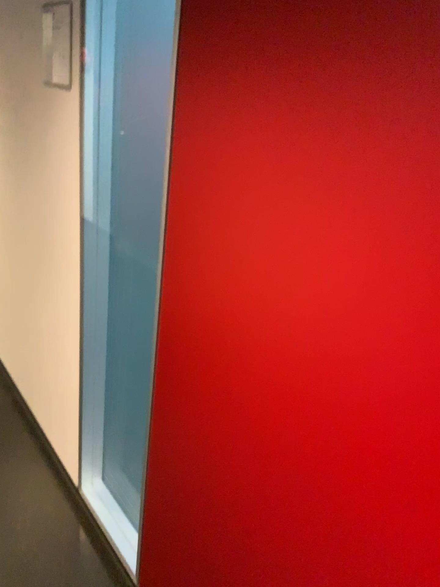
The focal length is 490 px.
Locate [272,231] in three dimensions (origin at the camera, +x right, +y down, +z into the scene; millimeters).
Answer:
(89, -92, 817)

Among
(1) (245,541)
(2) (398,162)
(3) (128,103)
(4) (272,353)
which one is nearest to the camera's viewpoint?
(2) (398,162)

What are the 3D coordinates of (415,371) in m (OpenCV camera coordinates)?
(0.26, 0.11, 0.64)

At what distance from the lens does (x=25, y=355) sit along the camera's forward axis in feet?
7.34

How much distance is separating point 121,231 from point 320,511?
0.99 meters

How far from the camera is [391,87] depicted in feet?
2.00

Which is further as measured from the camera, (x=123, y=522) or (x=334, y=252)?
(x=123, y=522)

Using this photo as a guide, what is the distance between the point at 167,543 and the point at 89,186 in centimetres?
102

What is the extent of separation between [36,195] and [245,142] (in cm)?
116

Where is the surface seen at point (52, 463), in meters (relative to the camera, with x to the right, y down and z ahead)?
(-0.71, 0.75, 2.10)

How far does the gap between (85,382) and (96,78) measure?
3.20ft

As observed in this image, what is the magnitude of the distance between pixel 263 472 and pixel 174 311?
0.39 meters

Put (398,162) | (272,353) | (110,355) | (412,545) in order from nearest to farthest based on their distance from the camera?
(398,162) < (412,545) < (272,353) < (110,355)

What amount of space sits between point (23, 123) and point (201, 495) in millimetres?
1401

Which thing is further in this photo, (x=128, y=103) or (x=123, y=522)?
(x=123, y=522)

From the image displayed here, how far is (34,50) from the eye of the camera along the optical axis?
5.16ft

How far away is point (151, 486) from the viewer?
4.43 feet

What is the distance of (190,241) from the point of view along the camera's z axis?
3.32ft

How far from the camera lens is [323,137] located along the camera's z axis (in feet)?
2.31

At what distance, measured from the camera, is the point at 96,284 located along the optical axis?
61.3 inches

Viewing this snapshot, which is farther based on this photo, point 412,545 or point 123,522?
point 123,522

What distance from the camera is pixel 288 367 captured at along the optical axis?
0.83m

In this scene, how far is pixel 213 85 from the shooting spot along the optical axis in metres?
0.88
